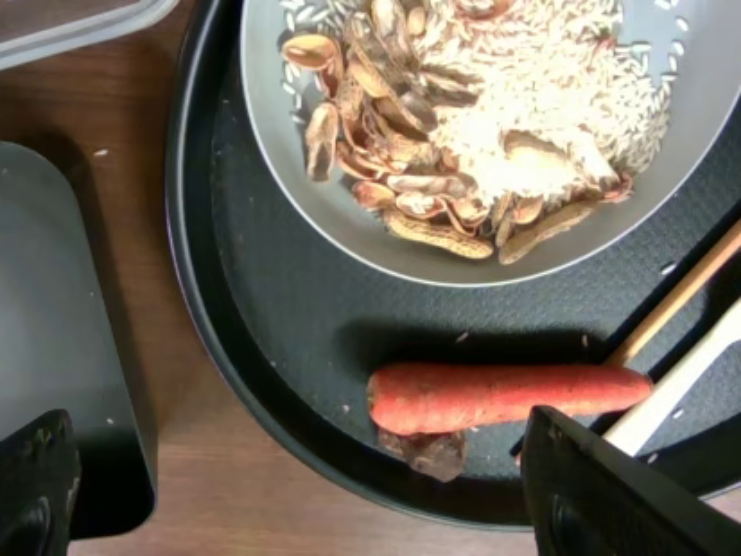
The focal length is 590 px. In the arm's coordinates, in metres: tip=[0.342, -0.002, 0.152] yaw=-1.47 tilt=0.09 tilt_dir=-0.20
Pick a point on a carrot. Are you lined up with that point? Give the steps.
Carrot: pixel (510, 395)
Where the gripper would land: (293, 194)
Error right in the image ≈ 0.098 m
Error up in the image ≈ -0.095 m
Image right, in the arm's axes = (cos(yaw), sin(yaw)) = (cos(-1.47), sin(-1.47)) = (0.101, -0.995)
Image up, in the arm's axes = (-sin(yaw), cos(yaw)) = (0.995, 0.101)
Move = error right × image right + error up × image up = 0.098 × (0.101, -0.995) + (-0.095) × (0.995, 0.101) = (-0.085, -0.107) m
Target = tip + move = (0.342, -0.002) + (-0.085, -0.107) = (0.257, -0.109) m
Distance to move = √((-0.085)² + (-0.107)²) = 0.137 m
Lined up (within 0.02 m)? 0.137 ≥ 0.02, so no
